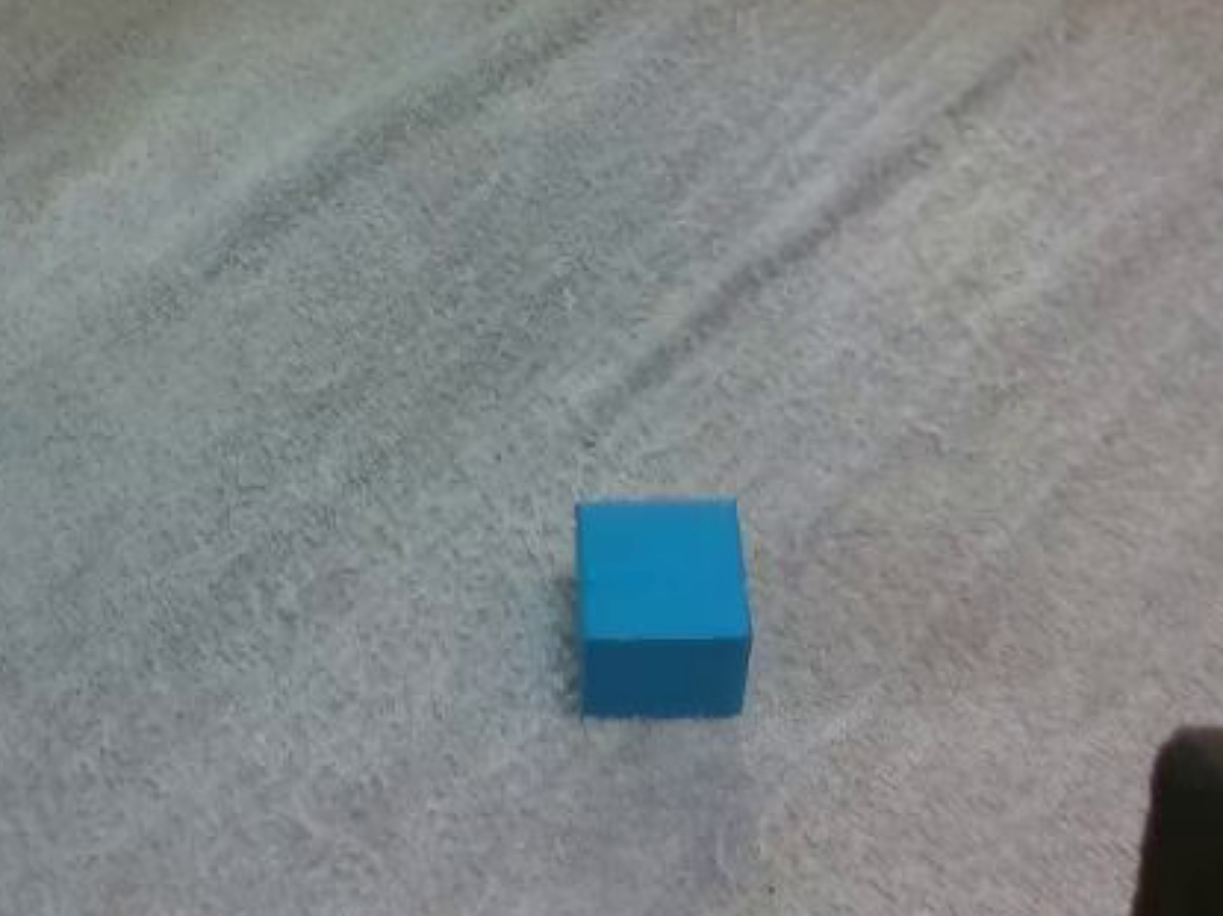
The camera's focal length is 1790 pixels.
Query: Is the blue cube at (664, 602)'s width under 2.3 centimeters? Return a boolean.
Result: False
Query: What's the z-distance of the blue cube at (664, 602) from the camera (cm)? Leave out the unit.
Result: 39.9
